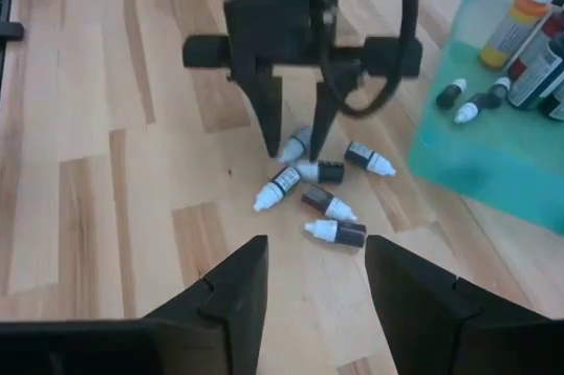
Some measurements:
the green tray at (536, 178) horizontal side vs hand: right
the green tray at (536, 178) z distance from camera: 259 millimeters
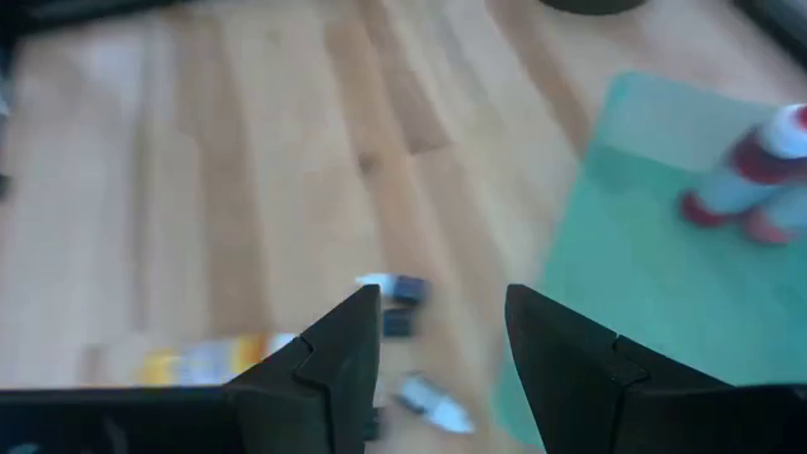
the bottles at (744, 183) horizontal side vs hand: right
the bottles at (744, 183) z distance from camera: 251 millimeters
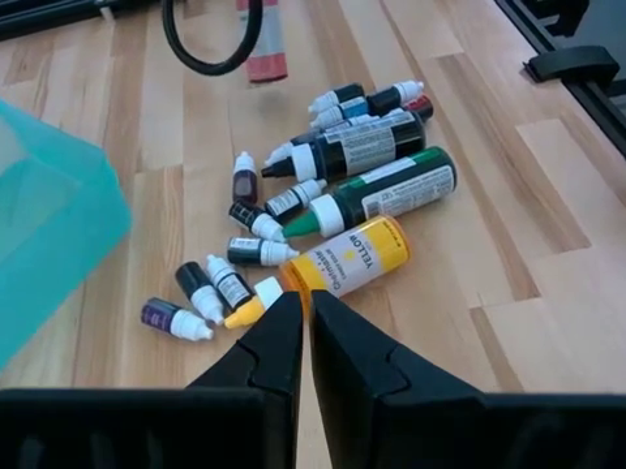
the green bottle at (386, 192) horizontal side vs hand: right
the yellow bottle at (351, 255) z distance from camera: 251 millimeters
